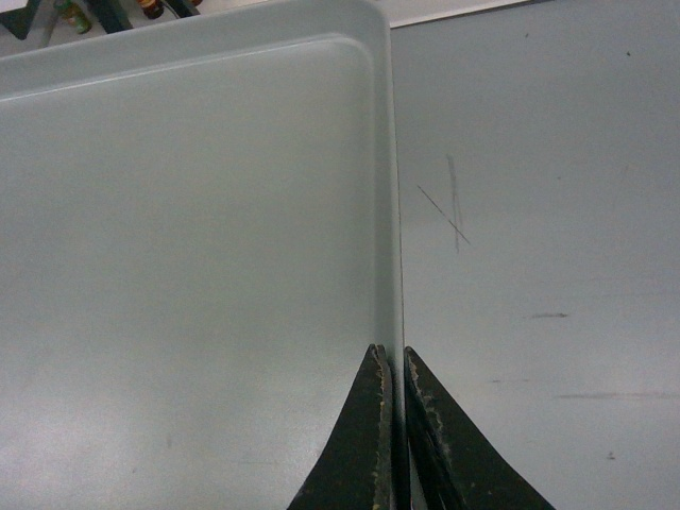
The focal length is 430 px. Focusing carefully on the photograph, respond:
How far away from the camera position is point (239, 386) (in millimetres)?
114

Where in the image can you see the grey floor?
(531, 213)

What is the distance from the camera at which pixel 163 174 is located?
0.523 ft

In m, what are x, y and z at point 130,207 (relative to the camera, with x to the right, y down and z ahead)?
(-0.080, -0.020, 0.155)

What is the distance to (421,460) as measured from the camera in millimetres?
79

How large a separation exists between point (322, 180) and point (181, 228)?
0.168 ft

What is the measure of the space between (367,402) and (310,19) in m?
0.152

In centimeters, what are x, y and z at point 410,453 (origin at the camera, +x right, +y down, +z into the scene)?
(1.3, 3.8, 8.5)

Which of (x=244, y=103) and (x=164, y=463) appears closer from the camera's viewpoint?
(x=164, y=463)

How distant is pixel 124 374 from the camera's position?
0.122 meters

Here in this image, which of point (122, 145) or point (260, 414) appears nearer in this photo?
point (260, 414)

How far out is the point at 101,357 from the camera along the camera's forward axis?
126 millimetres

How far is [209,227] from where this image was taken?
0.142m

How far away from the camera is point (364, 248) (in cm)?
12.7

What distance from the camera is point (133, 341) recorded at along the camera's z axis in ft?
0.415

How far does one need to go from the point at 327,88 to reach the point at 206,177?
57mm

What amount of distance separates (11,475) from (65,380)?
2.7cm
